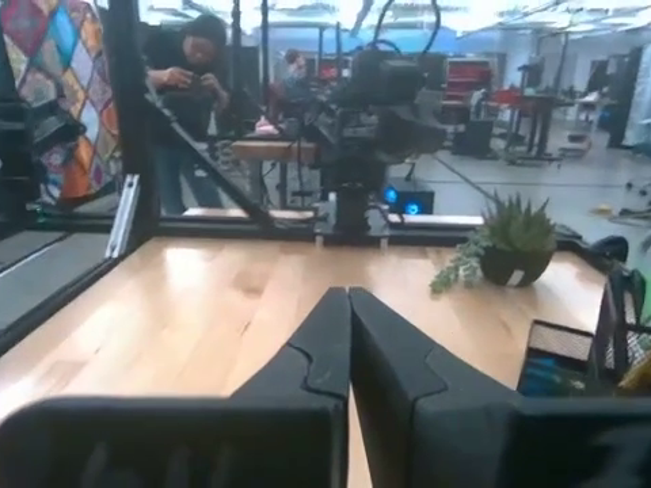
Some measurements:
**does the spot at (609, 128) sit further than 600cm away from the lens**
no

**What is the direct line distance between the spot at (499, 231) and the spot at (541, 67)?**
That's roughly 458.1cm.

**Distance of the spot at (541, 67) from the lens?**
It's about 438.3cm away.

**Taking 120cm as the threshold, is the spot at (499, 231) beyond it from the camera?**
no

